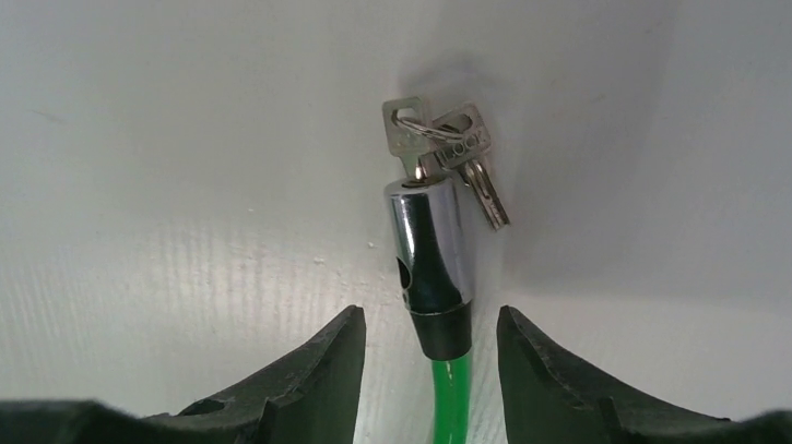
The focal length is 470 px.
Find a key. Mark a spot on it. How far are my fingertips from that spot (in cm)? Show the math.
Where the fingertips would meet: pixel (431, 315), depth ≈ 14.9 cm
Key: pixel (460, 155), depth ≈ 14.4 cm
Forward = object depth − fingertip depth = 14.4 − 14.9 = -0.5 cm
Right of the fingertips ≈ 0.9 cm
Down from the fingertips ≈ -4.9 cm
Total distance = √(forward² + right² + down²) = √((-0.5)² + 0.9² + (-4.9)²) = 5.0 cm
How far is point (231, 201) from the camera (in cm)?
16.5
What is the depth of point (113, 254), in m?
0.18
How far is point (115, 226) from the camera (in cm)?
17.5
